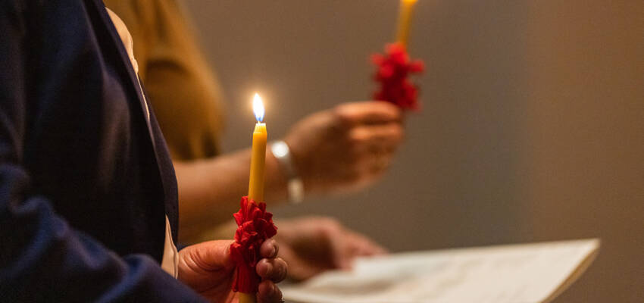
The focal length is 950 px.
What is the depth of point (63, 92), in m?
0.54
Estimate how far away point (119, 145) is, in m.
0.55
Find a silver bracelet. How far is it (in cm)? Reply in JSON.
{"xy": [289, 170], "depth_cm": 90.8}
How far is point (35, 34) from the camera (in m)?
0.54
